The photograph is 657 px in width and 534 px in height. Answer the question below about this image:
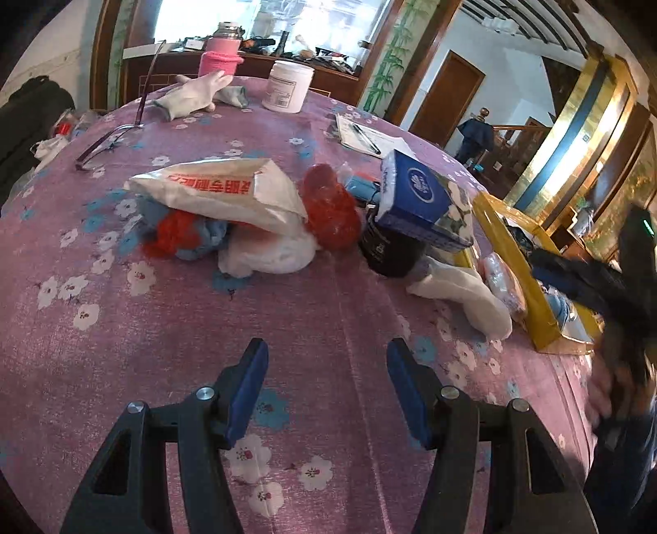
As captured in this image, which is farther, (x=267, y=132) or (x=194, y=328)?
(x=267, y=132)

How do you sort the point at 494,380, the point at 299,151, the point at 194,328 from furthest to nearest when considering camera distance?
the point at 299,151 > the point at 494,380 > the point at 194,328

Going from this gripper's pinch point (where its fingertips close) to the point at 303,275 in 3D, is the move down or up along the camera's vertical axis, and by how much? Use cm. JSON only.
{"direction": "up", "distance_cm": 3.6}

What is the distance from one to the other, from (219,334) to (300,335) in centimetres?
4.9

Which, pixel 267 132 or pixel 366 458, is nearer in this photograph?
pixel 366 458

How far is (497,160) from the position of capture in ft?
8.985

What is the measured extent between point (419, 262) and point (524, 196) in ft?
7.292

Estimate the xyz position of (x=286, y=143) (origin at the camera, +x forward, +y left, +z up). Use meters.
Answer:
(0.320, 0.058, 0.190)

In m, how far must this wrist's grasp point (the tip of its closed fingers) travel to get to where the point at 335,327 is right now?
0.030

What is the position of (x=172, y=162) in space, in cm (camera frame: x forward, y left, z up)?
(21.7, 17.0, 12.5)

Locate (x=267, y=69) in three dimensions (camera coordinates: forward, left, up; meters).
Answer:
(0.798, 0.262, 0.900)

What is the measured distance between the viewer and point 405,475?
4.21 inches

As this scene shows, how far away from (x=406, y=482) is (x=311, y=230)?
0.176 m

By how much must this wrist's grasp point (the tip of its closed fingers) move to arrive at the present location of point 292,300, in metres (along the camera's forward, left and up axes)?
(0.032, 0.023, 0.019)

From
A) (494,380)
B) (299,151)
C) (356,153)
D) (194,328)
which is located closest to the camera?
(194,328)

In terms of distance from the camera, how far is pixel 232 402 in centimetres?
7.0

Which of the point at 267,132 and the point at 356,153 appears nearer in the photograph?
the point at 267,132

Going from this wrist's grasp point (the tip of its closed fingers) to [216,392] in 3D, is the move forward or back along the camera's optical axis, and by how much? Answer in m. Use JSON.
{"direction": "back", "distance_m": 0.057}

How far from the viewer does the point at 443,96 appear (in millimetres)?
3453

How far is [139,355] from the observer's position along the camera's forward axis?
105 millimetres

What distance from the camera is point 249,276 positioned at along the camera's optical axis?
16.3cm

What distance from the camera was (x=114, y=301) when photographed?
0.380 feet

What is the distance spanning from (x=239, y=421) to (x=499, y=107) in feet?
19.099

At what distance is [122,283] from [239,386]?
0.386 ft

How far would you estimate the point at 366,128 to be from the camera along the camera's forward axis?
501 mm

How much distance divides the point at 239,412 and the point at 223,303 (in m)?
0.087

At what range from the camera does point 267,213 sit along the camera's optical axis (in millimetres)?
124
